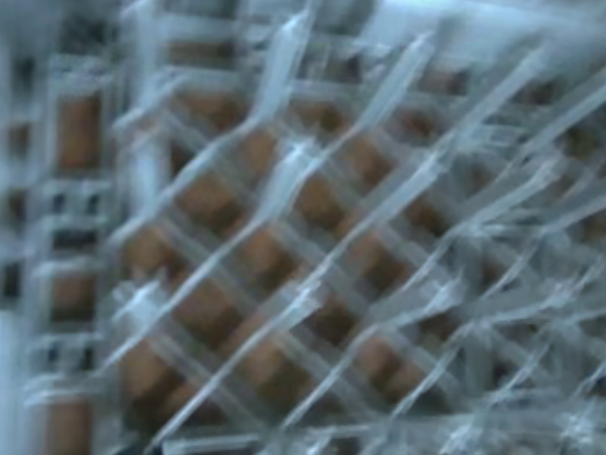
the surface at 356,109 observed depth (centimetres):
32.1
the surface at 570,179 depth value (centimetres):
33.6
d(the surface at 360,428, the surface at 570,179) (centimetres):
18.9
viewer distance to the surface at 360,428 (centimetres):
27.9
